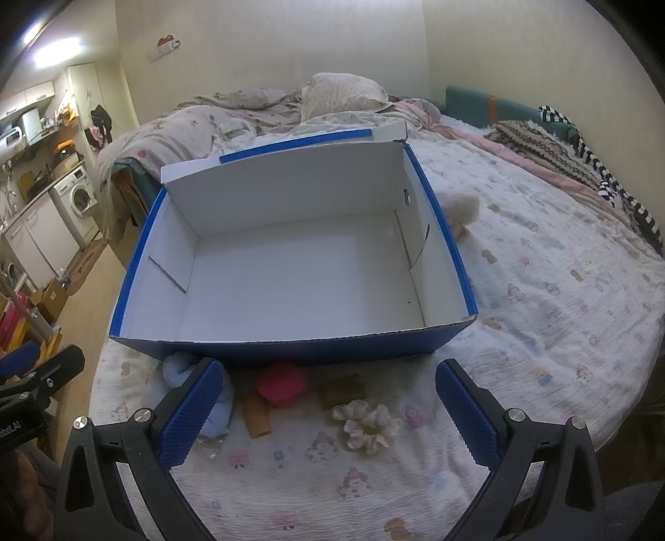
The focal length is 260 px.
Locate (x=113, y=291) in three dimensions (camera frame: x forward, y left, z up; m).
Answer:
(1.166, 1.351, -0.021)

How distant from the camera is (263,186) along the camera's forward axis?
318mm

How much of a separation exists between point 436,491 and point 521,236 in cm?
41.9

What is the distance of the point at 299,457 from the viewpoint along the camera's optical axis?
0.199 meters

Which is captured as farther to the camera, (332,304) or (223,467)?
(332,304)

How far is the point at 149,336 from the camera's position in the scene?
24.3 centimetres

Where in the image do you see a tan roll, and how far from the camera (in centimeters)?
(257,418), 22.8 centimeters

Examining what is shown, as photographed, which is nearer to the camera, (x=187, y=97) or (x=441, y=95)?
(x=187, y=97)

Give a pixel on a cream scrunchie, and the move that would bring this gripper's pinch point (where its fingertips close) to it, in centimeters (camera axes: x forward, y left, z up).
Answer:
[368,424], offset (7.0, -3.2, -8.2)

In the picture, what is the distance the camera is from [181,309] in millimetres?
322

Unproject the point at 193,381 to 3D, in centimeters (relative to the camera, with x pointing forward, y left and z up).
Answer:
(8.4, 5.3, -3.6)

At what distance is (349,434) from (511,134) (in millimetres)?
1175

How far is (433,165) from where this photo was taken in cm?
61.2

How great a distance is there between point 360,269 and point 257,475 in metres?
0.267

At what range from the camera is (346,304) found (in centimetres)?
30.7

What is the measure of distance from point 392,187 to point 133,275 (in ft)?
1.148

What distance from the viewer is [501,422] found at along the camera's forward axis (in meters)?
0.060

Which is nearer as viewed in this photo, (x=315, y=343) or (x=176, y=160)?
(x=315, y=343)

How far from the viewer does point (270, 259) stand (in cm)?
35.0

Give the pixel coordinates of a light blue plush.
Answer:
(216,408)
